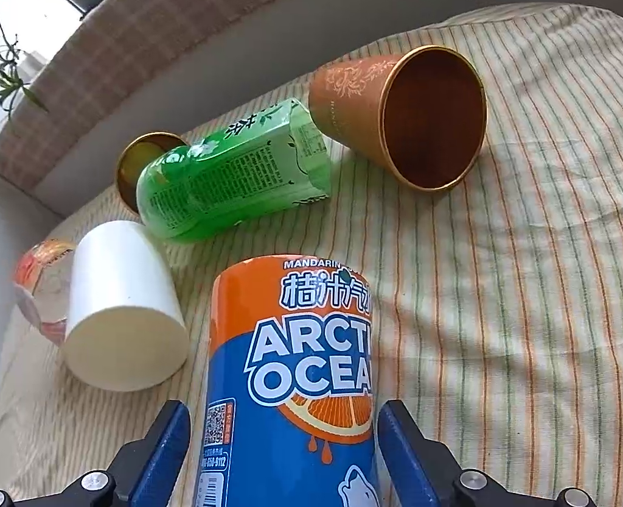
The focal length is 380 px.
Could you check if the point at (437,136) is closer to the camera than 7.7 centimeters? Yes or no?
No.

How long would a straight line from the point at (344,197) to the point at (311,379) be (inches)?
Approximately 5.2 inches.

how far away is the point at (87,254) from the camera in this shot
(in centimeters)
Approximately 19.8 centimeters.

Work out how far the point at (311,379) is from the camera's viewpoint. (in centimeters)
Approximately 10.1 centimeters.

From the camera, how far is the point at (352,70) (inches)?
Approximately 6.8 inches.

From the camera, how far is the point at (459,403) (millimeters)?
Approximately 123 millimeters.

